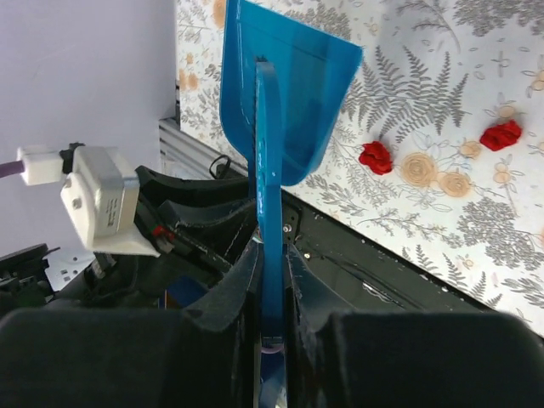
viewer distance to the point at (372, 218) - 43 centimetres.
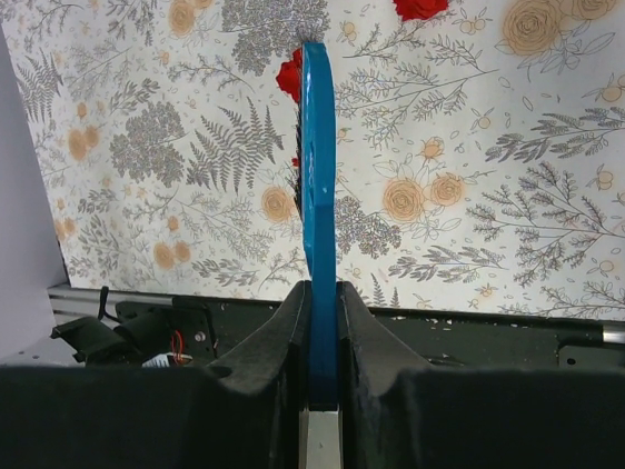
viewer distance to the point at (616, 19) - 29 centimetres.
